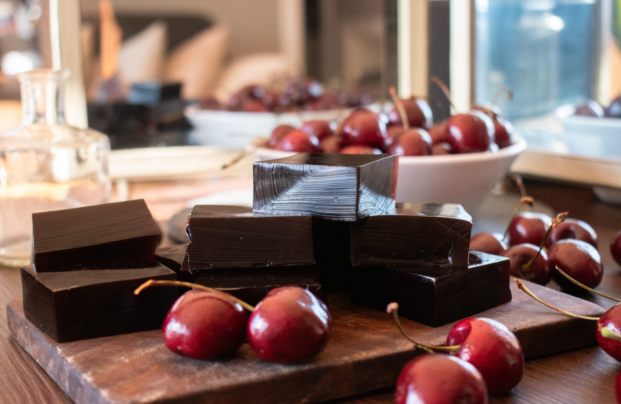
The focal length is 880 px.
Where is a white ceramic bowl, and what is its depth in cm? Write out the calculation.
Position in the image: (443, 174)
Opposite edges: (255, 159), (501, 176)
Size in pixels = sqrt((501 - 255)^2 + (176 - 159)^2) = 247 px
True size: about 12.1 cm
Depth = focal length * true size / size in pixels = 880 * 12.1 / 247 = 43.1 cm
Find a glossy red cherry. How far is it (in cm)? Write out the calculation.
Position in the image: (205, 326)
Opposite edges: (162, 327), (245, 324)
Size in pixels = sqrt((245 - 162)^2 + (327 - 324)^2) = 83 px
True size: about 2.6 cm
Depth = focal length * true size / size in pixels = 880 * 2.6 / 83 = 27.6 cm
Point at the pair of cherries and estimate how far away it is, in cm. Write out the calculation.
Position in the image: (241, 321)
Opposite edges: (136, 291), (330, 328)
Size in pixels = sqrt((330 - 136)^2 + (328 - 291)^2) = 197 px
True size: about 6.2 cm
Depth = focal length * true size / size in pixels = 880 * 6.2 / 197 = 27.7 cm
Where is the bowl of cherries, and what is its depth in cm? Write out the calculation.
Position in the image: (418, 148)
Opposite edges: (256, 141), (515, 157)
Size in pixels = sqrt((515 - 256)^2 + (157 - 141)^2) = 259 px
True size: about 13.1 cm
Depth = focal length * true size / size in pixels = 880 * 13.1 / 259 = 44.5 cm
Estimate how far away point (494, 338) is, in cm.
27.3
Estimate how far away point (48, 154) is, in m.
0.441
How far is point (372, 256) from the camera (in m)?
0.314
